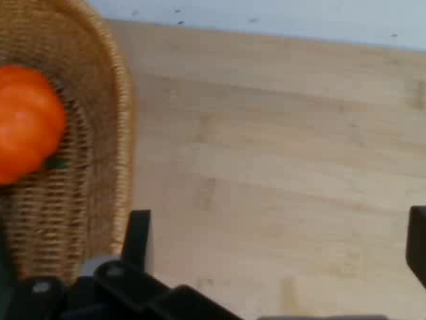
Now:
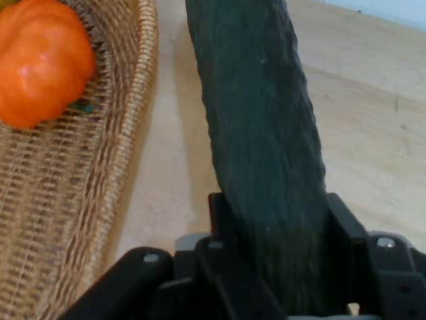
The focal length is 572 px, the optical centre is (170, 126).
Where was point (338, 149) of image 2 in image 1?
[300, 153]
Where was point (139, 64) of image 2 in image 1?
[119, 105]
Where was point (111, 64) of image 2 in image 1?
[87, 117]
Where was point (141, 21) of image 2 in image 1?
[115, 68]
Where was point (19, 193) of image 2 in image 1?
[23, 248]
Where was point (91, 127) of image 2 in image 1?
[80, 176]
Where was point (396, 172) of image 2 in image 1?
[351, 163]
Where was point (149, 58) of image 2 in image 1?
[129, 99]
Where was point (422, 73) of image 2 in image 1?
[354, 78]
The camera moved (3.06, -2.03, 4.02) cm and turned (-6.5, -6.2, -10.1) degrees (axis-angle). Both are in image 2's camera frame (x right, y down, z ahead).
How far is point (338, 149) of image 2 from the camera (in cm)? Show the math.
Match in image 1: (300, 153)
Lens distortion: small
With the camera's turn undone = (300, 153) rotated by (6.5, 6.2, 10.1) degrees = (365, 117)
Shift in y = 117 - 149 = -32 px
Pixels from centre = 117 - 126 = -9 px
Depth = (focal length * move down - pixels from centre * move ahead) / shift = (572 * (-2.03) - (-9) * 4.02) / (-32) = (-1161.16 - (-36.18)) / (-32) = -1124.98 / (-32) = 35.2 cm
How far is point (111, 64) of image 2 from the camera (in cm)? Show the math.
Match in image 1: (87, 117)
Lens distortion: small
With the camera's turn undone = (87, 117) rotated by (6.5, 6.2, 10.1) degrees = (157, 43)
Shift in x = 157 - 111 = 46 px
Pixels from centre = 157 - 170 = -13 px
Depth = (focal length * move right - pixels from centre * move ahead) / shift = (572 * 3.06 - (-13) * 4.02) / 46 = (1750.32 - (-52.26)) / 46 = 1802.58 / 46 = 39.2 cm
